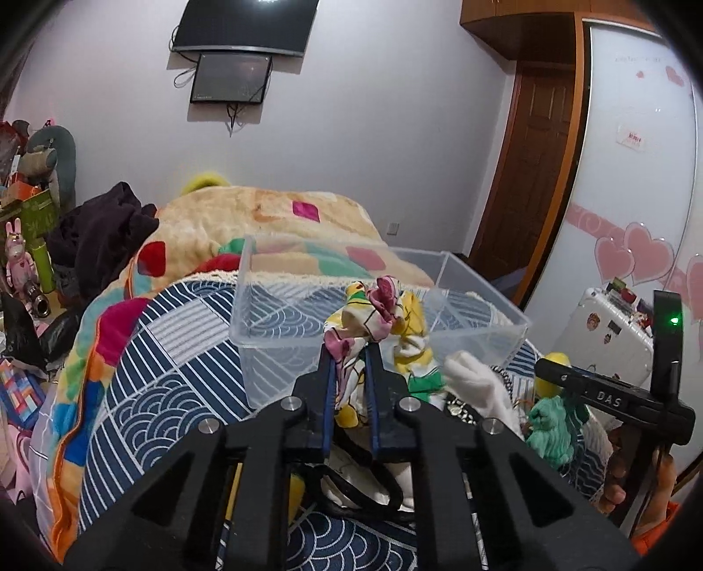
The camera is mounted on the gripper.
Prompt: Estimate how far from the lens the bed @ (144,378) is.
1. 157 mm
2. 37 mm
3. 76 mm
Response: 1.

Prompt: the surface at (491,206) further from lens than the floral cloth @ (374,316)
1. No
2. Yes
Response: 2.

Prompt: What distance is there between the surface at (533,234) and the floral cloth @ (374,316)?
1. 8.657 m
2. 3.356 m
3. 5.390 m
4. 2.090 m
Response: 4.

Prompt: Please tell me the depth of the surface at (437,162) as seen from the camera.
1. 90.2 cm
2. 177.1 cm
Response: 2.

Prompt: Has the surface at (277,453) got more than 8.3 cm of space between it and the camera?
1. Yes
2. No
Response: 2.

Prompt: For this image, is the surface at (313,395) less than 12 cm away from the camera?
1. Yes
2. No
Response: 1.

